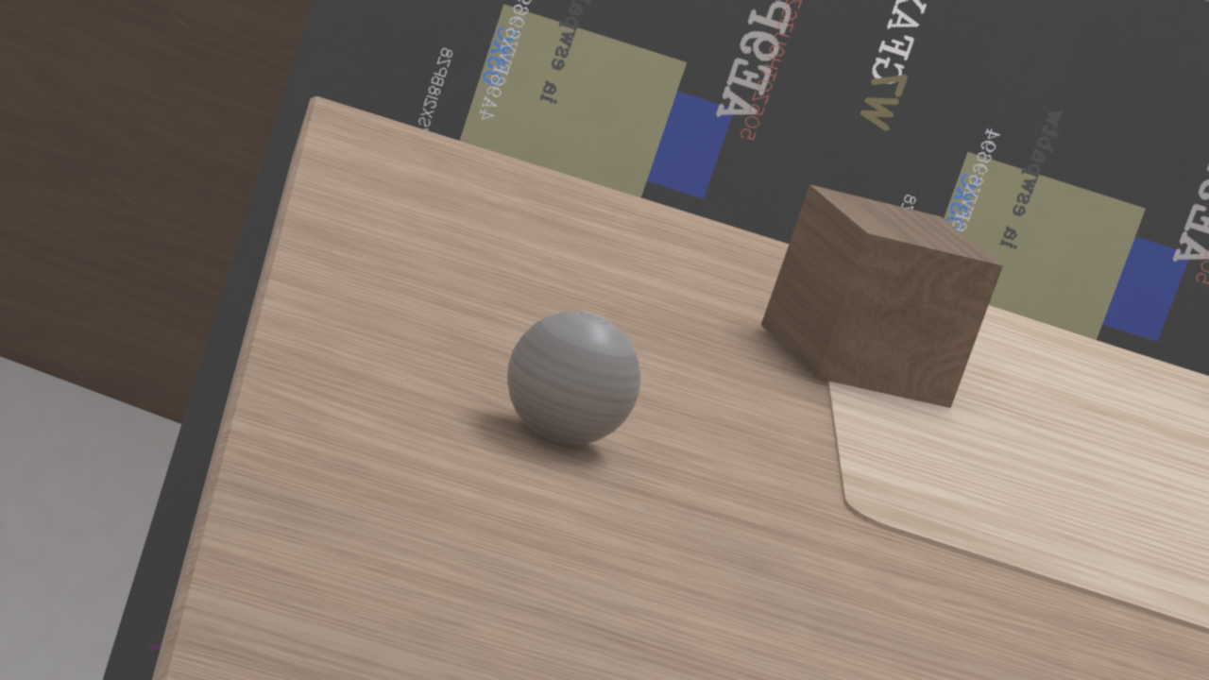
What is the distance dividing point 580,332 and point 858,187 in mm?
764

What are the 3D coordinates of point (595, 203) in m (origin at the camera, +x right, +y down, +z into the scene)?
(-0.003, -0.053, 1.402)

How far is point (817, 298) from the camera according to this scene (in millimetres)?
1256

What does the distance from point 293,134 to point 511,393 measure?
2.446ft

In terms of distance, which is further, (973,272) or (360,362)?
(973,272)

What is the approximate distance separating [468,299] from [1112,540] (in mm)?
226

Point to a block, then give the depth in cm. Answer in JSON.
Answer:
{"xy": [880, 297], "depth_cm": 124.2}

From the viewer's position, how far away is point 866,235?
123.2 centimetres

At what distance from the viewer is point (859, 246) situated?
123.5 cm

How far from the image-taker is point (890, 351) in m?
1.250

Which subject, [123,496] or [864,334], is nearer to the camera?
[864,334]

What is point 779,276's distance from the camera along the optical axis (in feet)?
4.220

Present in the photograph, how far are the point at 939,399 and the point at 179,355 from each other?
2739 millimetres

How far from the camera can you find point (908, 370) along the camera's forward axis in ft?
4.118

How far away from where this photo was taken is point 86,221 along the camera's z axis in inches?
154.62

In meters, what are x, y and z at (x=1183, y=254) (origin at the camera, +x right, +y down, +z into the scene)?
(0.292, -0.043, 1.822)

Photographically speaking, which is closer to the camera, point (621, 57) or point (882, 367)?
point (882, 367)

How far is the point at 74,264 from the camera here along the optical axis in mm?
3940
